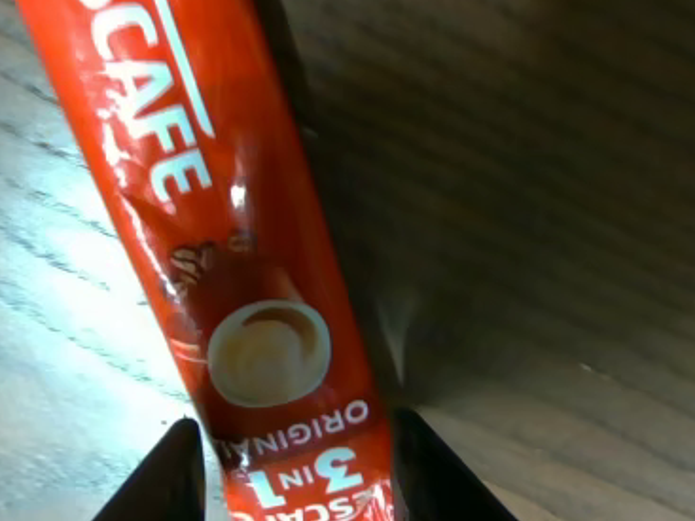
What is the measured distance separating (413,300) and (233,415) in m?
0.033

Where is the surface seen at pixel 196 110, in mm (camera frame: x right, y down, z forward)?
(-19, -19, 76)

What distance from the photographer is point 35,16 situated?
0.071m

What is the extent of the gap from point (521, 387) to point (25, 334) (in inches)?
3.28

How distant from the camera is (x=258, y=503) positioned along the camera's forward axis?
9.6 centimetres

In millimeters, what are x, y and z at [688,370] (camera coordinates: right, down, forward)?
(55, 18, 106)

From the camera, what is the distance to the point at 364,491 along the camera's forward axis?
0.321ft

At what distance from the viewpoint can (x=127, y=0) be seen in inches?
2.77

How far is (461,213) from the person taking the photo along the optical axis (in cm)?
9.4

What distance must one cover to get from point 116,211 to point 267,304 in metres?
0.024

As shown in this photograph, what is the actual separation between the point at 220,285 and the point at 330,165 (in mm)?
24

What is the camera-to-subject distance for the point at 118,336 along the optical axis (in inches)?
3.90

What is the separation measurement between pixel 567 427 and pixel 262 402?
0.175 feet

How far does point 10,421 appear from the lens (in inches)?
4.12

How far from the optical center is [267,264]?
8.4 cm

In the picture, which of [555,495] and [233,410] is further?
[555,495]

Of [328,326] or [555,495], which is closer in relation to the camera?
[328,326]

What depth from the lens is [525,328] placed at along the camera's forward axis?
10.2 centimetres

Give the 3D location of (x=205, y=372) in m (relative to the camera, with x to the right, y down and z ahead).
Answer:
(-0.021, 0.016, 0.088)
